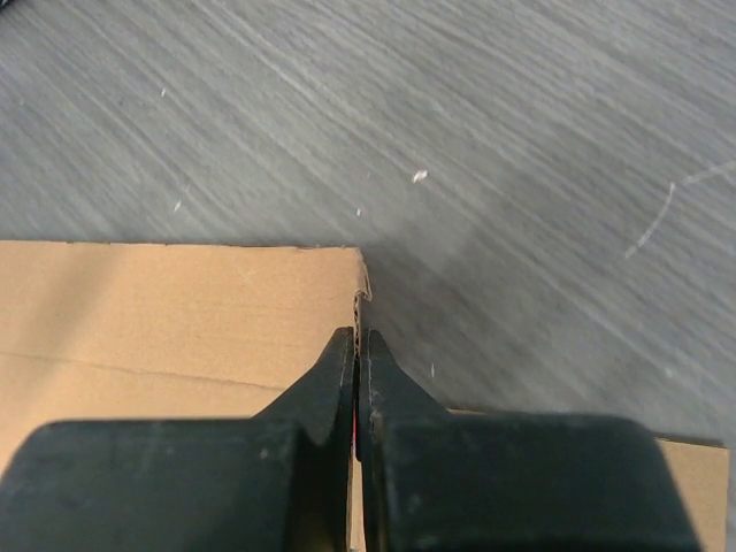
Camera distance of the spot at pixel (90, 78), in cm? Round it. Roughly 23 cm
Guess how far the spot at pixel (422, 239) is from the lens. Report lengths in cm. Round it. Roughly 18 cm
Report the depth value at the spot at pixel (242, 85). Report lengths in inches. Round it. Roughly 8 in
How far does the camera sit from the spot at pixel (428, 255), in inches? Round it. Roughly 7 in
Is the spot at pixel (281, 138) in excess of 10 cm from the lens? Yes
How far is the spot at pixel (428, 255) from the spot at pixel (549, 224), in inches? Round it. Roughly 2 in
